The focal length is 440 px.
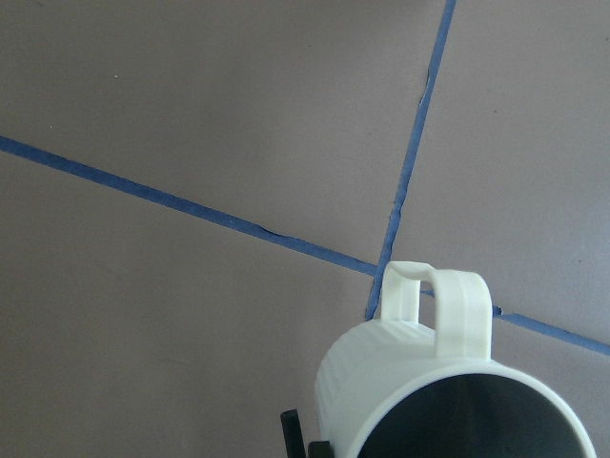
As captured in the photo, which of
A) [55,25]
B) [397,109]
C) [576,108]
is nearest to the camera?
[55,25]

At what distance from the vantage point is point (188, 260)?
342 mm

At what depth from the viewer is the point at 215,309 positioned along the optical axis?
34.4 centimetres

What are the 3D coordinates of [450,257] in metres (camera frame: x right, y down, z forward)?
(0.131, 0.023, 0.400)

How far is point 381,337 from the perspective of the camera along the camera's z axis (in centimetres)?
18.7

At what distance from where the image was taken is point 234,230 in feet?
1.16

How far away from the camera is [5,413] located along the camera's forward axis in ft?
0.99

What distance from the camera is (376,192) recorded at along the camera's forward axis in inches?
15.29

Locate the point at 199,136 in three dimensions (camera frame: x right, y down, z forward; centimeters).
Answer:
(-8.4, -7.6, 35.4)

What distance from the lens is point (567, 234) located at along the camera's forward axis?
43.7 cm

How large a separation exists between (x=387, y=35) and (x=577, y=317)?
1.064ft

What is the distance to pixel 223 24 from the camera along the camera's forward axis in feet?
1.21

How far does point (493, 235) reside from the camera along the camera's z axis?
16.30 inches

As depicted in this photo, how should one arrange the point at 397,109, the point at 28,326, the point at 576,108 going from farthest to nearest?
the point at 576,108 > the point at 397,109 > the point at 28,326

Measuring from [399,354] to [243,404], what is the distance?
0.705 feet

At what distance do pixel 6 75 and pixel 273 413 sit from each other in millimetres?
322

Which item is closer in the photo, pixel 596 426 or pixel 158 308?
pixel 158 308

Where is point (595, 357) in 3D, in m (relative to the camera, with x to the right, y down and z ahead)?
(0.283, 0.123, 0.431)

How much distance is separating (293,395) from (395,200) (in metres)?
0.18

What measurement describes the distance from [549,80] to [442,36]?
0.12 m

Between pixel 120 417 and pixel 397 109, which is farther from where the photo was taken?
pixel 397 109

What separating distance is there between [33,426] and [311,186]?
0.877ft

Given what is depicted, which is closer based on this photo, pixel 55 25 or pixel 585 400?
pixel 55 25
